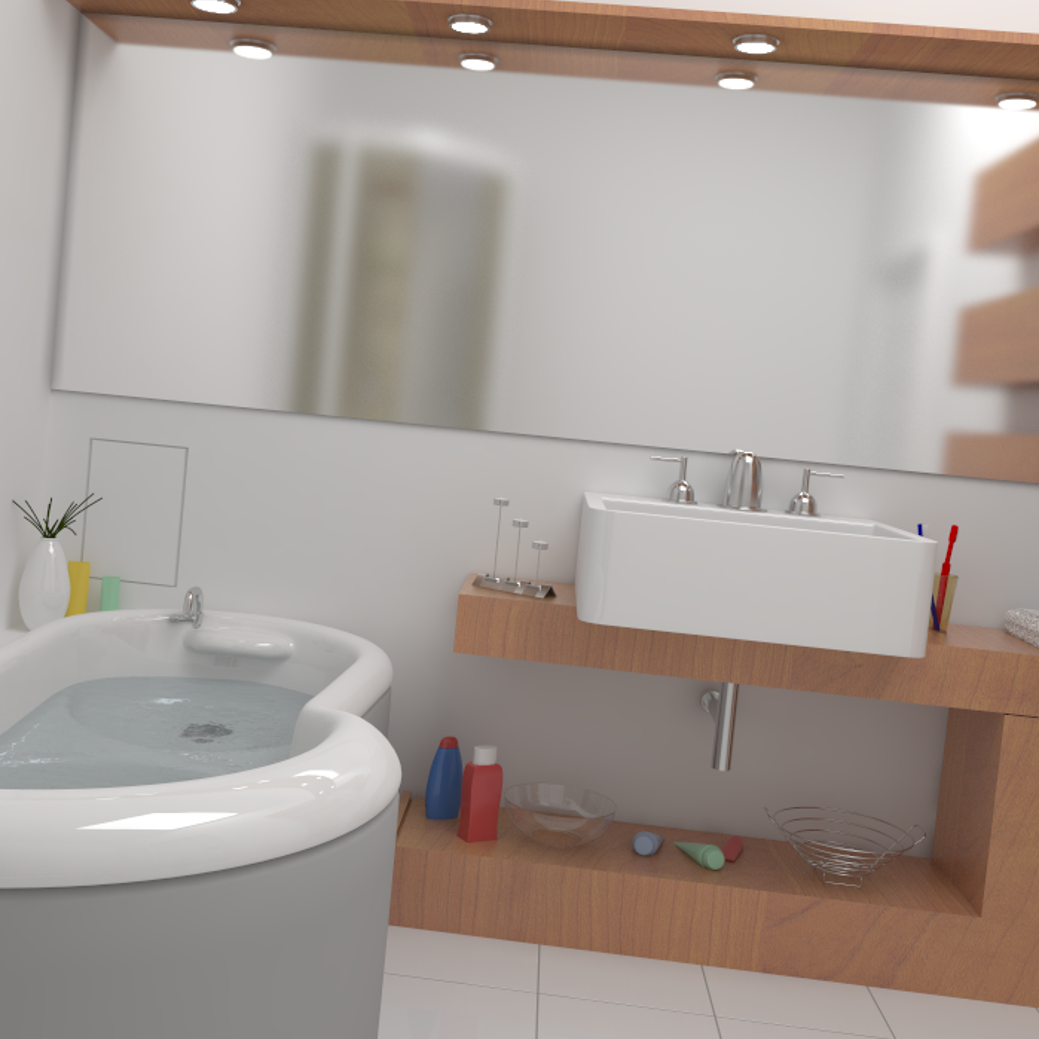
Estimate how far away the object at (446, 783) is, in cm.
296.4
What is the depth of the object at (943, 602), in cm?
283.4
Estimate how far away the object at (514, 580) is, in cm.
283.7
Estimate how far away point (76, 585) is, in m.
3.10
